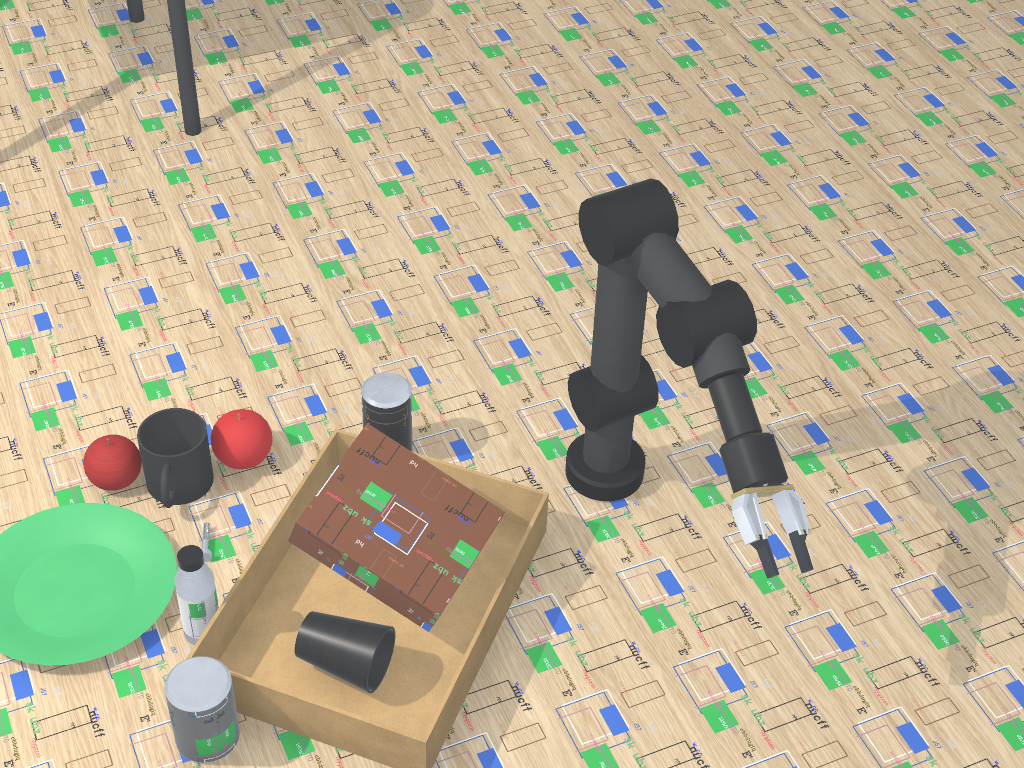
Query: What's the length of the vector from the box near <396, 527> to the mug near <179, 470>?
[a] 0.58 metres
[b] 0.34 metres
Result: b
Query: What's the length of the vector from the can near <389, 406> to point <641, 208>?
[a] 0.24 metres
[b] 0.46 metres
Result: b
Query: What's the length of the vector from the plate near <81, 582> to point <446, 450>?
[a] 0.51 metres
[b] 0.15 metres
[c] 0.28 metres
Result: a
Query: What's the length of the vector from point <436, 745> to point <566, 712>?
[a] 0.31 metres
[b] 0.09 metres
[c] 0.58 metres
[d] 0.17 metres
Result: d
Query: What's the length of the vector from point <353, 652> to point <406, 450>?
[a] 0.06 metres
[b] 0.16 metres
[c] 0.09 metres
[d] 0.25 metres
Result: d
